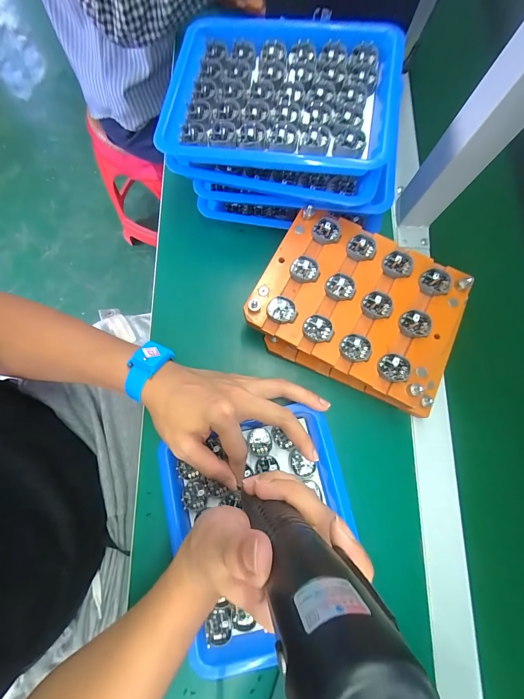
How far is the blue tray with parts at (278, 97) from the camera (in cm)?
28.6
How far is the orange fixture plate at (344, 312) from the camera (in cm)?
31.5
